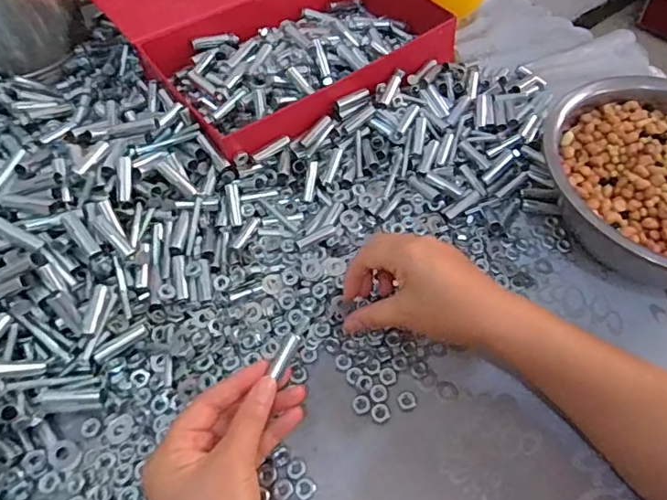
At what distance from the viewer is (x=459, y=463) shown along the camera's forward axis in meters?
0.383

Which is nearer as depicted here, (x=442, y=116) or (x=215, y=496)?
(x=215, y=496)

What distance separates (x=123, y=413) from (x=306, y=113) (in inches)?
11.47

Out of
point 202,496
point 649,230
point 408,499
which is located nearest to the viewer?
point 202,496

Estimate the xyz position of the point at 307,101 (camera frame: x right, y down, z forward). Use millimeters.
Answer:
(-23, -145, 506)

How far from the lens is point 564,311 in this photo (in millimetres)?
440

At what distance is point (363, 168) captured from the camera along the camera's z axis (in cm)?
51.0

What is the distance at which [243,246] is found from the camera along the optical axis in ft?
1.576

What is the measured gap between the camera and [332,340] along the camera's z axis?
1.418 ft

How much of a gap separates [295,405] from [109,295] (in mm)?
178

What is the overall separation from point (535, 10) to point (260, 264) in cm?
53.7

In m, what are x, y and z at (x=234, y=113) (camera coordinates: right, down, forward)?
(-0.092, -0.133, 0.512)

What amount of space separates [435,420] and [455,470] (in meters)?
0.036

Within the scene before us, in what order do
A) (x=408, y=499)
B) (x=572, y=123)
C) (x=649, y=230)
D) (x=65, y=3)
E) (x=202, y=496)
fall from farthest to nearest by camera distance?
1. (x=65, y=3)
2. (x=572, y=123)
3. (x=649, y=230)
4. (x=408, y=499)
5. (x=202, y=496)

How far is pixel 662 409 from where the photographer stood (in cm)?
33.2

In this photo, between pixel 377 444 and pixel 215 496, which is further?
pixel 377 444

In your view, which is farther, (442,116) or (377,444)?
(442,116)

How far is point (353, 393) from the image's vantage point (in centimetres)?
41.2

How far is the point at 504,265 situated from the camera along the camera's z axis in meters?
0.461

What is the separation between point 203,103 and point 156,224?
0.133m

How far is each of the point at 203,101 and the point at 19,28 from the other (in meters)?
0.232

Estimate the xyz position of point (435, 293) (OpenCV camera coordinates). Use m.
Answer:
(0.073, 0.029, 0.367)

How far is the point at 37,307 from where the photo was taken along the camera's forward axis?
418 millimetres
